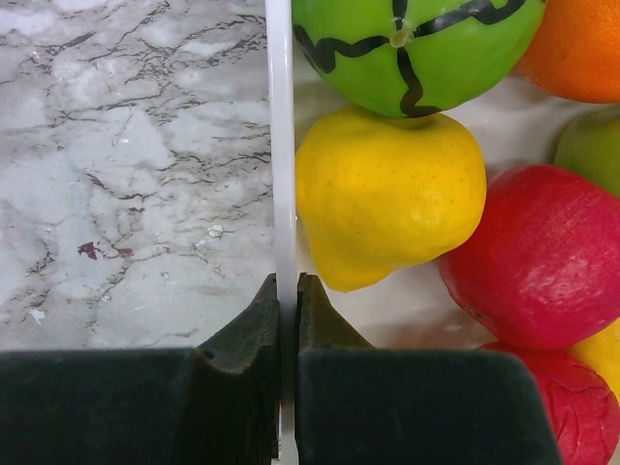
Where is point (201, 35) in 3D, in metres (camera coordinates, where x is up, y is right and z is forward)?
(0.085, -0.047, 0.161)

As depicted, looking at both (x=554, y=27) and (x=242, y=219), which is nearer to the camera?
(x=554, y=27)

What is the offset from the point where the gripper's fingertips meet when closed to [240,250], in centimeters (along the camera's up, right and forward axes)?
(1.2, -3.1, 4.5)

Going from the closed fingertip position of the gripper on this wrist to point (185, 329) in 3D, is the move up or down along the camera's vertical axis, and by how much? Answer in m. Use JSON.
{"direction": "down", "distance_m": 0.032}

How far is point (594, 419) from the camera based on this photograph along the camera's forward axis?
14.3 cm

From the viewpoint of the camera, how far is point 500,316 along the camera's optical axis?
152mm

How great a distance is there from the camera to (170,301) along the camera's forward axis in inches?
7.80

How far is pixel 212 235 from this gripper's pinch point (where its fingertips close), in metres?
0.063

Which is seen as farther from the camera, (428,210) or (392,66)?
(428,210)

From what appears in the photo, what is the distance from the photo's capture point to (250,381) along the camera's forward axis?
68 mm

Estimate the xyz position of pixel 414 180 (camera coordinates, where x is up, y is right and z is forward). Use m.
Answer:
(0.018, 0.033, 0.125)

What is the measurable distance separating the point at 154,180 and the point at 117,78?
46 mm

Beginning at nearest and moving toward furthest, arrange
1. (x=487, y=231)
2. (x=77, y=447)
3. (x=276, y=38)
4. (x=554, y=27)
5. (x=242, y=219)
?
(x=77, y=447) → (x=276, y=38) → (x=554, y=27) → (x=487, y=231) → (x=242, y=219)

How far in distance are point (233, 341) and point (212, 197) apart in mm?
113

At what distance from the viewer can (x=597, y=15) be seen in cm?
11.4

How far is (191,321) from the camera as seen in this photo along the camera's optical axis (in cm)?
20.3

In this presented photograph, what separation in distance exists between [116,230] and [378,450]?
185mm

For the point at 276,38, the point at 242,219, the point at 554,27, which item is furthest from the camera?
the point at 242,219

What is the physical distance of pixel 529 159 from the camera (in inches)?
7.58

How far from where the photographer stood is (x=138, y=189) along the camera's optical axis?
178 millimetres

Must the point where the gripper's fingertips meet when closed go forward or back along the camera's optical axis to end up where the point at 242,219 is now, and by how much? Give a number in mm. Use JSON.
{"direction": "forward", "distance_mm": 40}

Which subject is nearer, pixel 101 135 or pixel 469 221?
pixel 469 221

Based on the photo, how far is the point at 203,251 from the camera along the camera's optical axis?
0.192 metres

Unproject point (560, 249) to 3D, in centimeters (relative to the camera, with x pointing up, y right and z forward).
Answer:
(-0.5, 8.8, 13.4)

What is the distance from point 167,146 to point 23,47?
0.066 metres

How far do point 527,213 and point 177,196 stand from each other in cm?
15.1

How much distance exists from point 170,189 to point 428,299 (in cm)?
14.8
